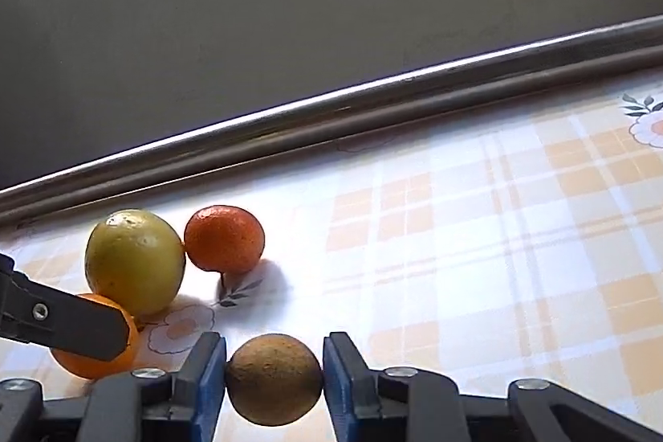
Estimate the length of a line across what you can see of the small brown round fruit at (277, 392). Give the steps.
Real size ≈ 2.2 cm
Edge pixels: (259, 336), (288, 424)
Size in pixels = √((288 − 259)² + (424 − 336)²) = 93 px
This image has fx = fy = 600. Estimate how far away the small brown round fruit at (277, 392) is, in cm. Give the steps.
Depth = focal length × real size / size in pixels = 600 × 2.2 / 93 = 14.2 cm
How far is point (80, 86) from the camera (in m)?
1.519
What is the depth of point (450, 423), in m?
0.078
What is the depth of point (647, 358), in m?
0.144
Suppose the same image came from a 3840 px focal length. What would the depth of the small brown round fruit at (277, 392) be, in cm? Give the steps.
Depth = focal length × real size / size in pixels = 3840 × 2.2 / 93 = 90.8 cm
